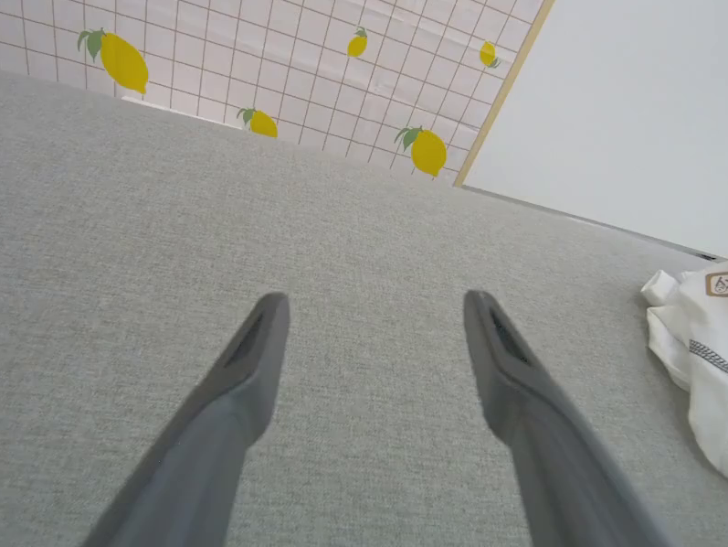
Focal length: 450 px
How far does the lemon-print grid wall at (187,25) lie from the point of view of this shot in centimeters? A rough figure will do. 75
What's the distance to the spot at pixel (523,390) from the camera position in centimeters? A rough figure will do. 8
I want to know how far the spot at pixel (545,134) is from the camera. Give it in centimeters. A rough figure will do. 110
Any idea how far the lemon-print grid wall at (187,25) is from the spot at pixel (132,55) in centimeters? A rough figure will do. 12
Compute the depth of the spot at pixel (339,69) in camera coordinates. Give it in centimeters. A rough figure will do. 81
